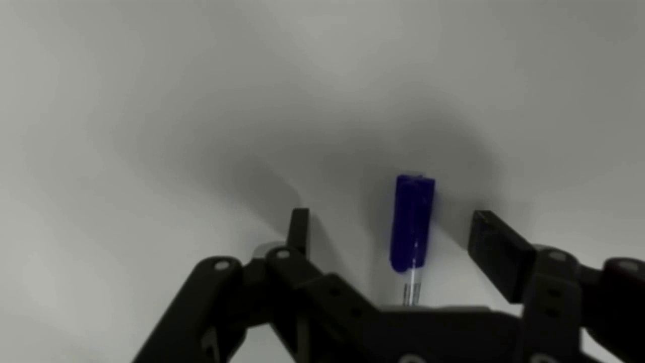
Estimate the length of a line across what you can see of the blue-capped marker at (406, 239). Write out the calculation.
Real span ≈ 1.5 cm
Opposite edges: (391, 238), (427, 241)
Span in pixels = sqrt((427 - 391)^2 + (241 - 238)^2) = 36 px
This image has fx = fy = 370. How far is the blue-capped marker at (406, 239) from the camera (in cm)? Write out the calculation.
Depth = focal length * real span / span in pixels = 370 * 1.5 / 36 = 15.4 cm
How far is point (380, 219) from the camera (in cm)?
16.8
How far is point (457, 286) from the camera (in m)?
0.17
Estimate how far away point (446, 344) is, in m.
0.08
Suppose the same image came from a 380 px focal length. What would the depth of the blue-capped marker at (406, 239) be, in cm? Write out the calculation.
Depth = focal length * real span / span in pixels = 380 * 1.5 / 36 = 15.8 cm
